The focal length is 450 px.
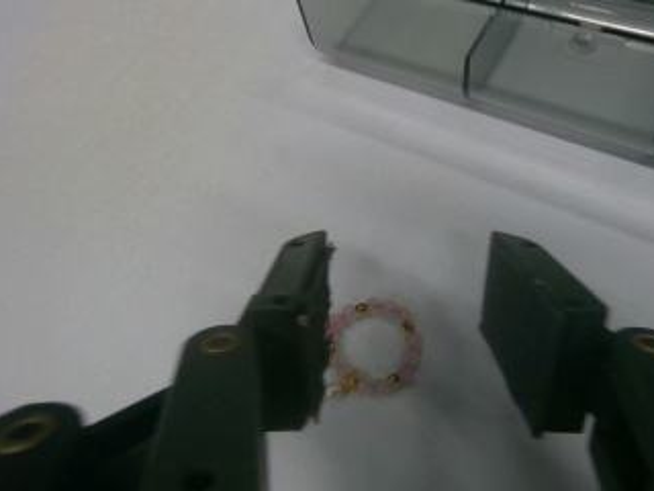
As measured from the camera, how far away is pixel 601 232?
12.2 centimetres

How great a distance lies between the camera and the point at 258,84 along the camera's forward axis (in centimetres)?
17.7

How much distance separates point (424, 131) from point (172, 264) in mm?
95

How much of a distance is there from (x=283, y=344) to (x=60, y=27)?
8.86 inches

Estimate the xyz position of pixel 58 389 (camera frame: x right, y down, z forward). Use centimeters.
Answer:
(-8.1, 4.4, 14.1)

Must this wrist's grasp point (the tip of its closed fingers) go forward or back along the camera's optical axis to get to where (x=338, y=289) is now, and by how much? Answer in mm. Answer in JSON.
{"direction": "forward", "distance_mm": 22}

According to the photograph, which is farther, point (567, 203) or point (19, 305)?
point (19, 305)

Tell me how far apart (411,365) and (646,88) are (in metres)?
0.117

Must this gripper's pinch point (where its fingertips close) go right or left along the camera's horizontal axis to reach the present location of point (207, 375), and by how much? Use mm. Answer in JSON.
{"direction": "left", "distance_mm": 34}

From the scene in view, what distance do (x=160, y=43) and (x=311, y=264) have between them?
163 millimetres

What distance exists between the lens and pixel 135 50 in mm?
203

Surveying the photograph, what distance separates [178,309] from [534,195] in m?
0.116

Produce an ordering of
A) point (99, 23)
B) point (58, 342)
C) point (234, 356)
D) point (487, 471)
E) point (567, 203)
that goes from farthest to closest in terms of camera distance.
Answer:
point (99, 23) > point (58, 342) > point (567, 203) > point (487, 471) > point (234, 356)

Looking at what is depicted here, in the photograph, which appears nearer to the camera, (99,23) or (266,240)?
(266,240)

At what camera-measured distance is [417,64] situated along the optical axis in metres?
0.157

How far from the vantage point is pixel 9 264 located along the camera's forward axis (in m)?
0.166

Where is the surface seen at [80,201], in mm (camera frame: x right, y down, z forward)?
(-91, -16, 171)

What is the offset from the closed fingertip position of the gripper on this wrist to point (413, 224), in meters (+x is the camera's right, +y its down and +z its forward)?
(0.009, -0.013, 0.025)

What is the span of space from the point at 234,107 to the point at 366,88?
5.2 centimetres

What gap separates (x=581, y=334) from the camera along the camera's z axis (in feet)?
0.217

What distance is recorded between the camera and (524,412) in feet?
0.250

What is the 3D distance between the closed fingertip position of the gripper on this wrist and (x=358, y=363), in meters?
0.030

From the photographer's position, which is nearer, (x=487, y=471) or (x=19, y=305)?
(x=487, y=471)

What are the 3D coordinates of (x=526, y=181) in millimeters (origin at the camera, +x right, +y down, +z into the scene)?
(62, -20, 134)

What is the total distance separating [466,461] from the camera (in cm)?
10.7

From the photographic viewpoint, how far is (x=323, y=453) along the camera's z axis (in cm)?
11.5

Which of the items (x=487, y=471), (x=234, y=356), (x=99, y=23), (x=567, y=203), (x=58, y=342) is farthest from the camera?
(x=99, y=23)
